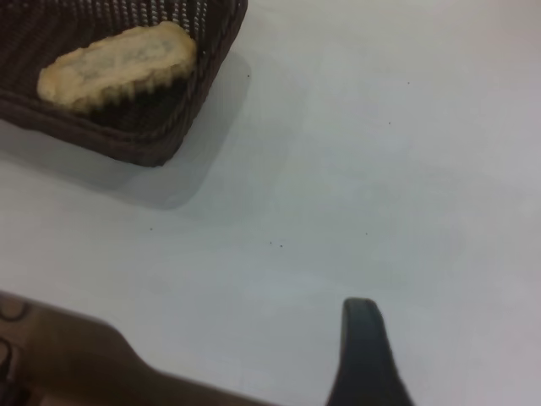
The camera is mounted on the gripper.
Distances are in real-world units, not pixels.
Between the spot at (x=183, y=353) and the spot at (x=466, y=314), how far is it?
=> 9.2 inches
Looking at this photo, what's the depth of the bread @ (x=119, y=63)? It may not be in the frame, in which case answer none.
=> 17.9 inches
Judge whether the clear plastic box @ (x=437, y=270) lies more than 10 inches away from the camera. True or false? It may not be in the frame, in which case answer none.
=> none
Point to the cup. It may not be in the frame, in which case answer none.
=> none
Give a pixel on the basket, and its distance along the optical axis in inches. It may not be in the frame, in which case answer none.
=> (x=170, y=127), 15.3 inches
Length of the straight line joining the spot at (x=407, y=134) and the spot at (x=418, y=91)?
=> 2.2 inches
